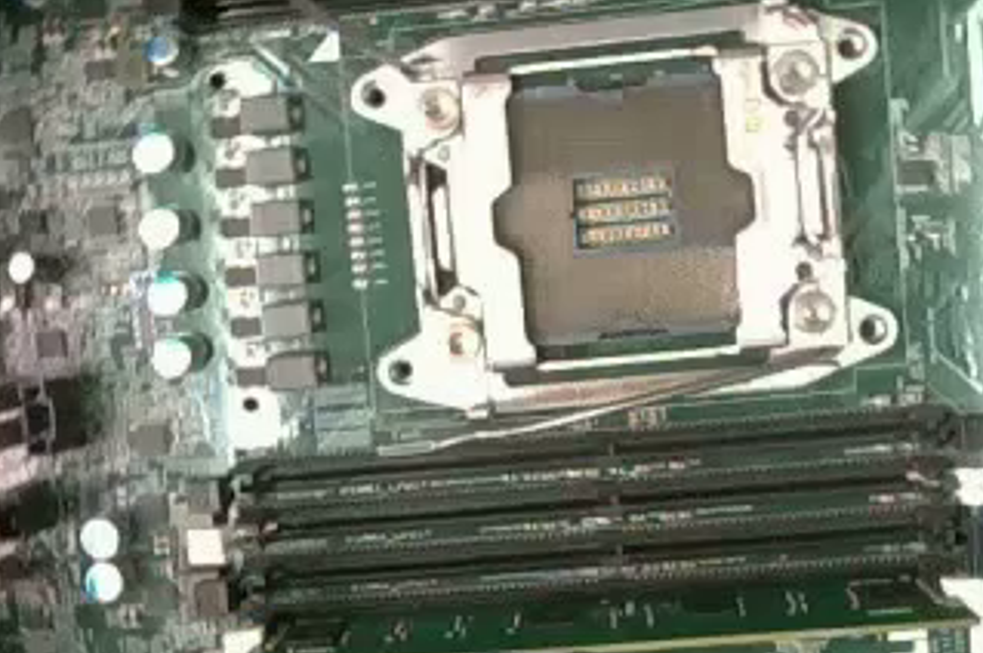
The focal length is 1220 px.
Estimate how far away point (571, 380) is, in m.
0.245
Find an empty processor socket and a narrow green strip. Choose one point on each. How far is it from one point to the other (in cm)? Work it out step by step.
Empty processor socket: at (617, 204), depth ≈ 24.1 cm
Narrow green strip: at (716, 617), depth ≈ 24.4 cm
Difference across the image ≈ 8.5 cm
Depth difference = 24.4 − 24.1 = 0.3 cm
Distance = √(difference across the image² + depth difference²) = √(8.5² + 0.3²) = 8.5 cm
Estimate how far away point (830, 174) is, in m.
0.237
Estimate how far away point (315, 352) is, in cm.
24.9
